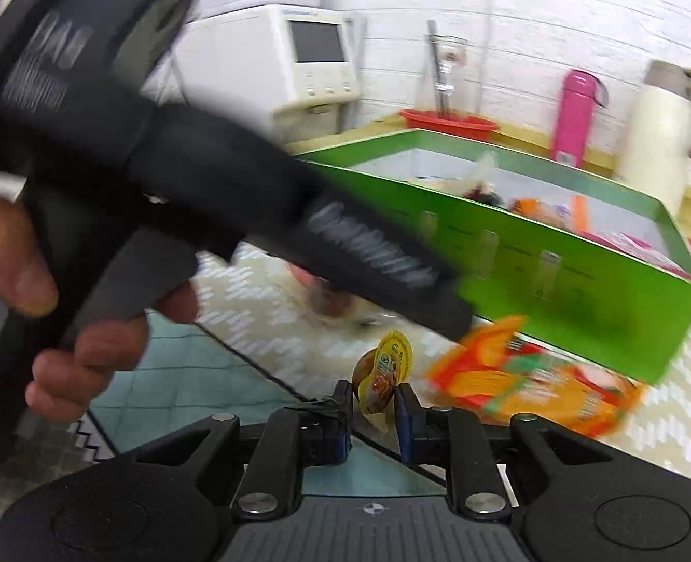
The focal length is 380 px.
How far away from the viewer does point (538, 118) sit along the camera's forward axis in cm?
62.3

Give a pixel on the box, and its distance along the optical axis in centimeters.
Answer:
[580,290], 17.9 centimeters

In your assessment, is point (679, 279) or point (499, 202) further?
point (499, 202)

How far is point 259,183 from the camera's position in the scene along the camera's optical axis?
0.238ft

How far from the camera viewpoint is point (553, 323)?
197 mm

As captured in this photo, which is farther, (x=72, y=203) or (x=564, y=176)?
(x=564, y=176)

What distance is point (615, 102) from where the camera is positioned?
20.21 inches

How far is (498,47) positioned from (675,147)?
1.253 ft

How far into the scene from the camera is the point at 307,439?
0.089 m

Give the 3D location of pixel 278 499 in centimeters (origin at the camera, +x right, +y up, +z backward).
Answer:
(-1.2, -3.6, -5.7)

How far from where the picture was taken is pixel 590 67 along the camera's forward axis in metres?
0.515

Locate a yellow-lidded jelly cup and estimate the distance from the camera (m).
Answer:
[385, 368], 0.134 m

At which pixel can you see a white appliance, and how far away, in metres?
[316,62], 0.697 metres

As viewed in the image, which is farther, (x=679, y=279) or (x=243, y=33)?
(x=243, y=33)

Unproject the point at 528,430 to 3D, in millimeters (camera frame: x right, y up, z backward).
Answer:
(42, -35, -78)

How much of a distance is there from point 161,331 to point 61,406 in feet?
0.376

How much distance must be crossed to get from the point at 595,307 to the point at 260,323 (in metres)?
0.188

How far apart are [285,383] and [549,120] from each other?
690 mm

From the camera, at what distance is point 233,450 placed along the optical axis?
7.9 centimetres

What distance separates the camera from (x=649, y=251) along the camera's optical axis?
0.571 ft
